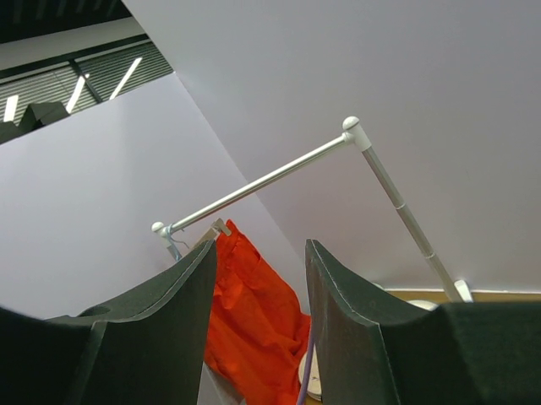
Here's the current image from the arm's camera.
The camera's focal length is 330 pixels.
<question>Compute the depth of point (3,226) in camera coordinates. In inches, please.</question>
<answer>28.2 inches or so.</answer>
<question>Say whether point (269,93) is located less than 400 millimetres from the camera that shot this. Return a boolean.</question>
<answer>False</answer>
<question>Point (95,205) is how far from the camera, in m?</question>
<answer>Approximately 0.839 metres.</answer>
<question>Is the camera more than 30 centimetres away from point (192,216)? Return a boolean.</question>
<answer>True</answer>
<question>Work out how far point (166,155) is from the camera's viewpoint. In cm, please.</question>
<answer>Its depth is about 98.8 centimetres.</answer>
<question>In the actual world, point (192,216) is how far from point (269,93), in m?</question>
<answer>Around 0.400 metres.</answer>
